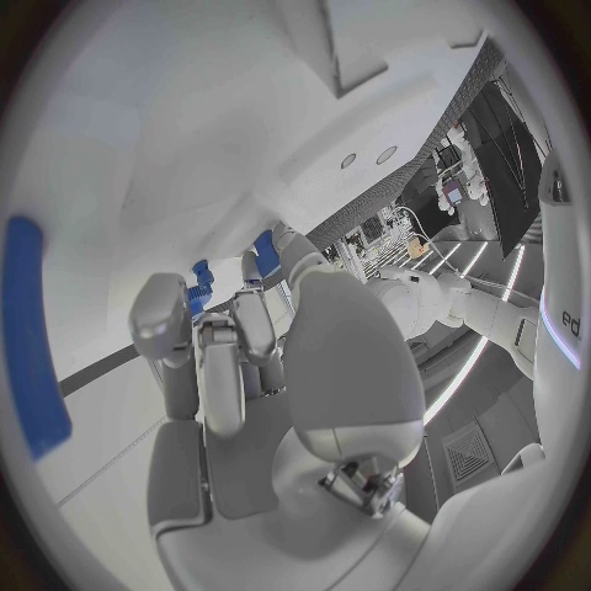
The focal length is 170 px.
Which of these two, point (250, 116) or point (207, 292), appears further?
point (207, 292)

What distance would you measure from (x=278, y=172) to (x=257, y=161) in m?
0.019

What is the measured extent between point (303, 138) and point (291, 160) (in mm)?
14

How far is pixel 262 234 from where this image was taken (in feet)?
0.473

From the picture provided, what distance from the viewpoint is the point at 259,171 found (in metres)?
0.075

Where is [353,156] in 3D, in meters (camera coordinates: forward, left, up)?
(0.102, -0.048, 0.082)

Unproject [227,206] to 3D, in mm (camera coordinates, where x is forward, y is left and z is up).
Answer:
(85, 35, 40)

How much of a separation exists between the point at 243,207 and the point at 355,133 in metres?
0.078

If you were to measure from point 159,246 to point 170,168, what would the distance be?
0.044 metres

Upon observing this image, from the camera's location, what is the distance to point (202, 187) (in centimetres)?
6.2

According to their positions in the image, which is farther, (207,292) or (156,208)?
(207,292)

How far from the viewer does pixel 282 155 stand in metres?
0.072

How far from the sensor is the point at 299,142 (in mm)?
69

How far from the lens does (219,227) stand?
0.323 feet

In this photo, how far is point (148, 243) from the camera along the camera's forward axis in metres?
0.064

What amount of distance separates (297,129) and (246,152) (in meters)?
0.024

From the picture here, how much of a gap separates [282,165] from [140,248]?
81mm

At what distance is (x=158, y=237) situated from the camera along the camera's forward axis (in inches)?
2.60

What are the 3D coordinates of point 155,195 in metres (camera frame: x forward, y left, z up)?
(0.047, 0.051, 0.031)

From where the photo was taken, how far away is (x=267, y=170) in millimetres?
77

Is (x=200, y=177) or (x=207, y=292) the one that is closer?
(x=200, y=177)
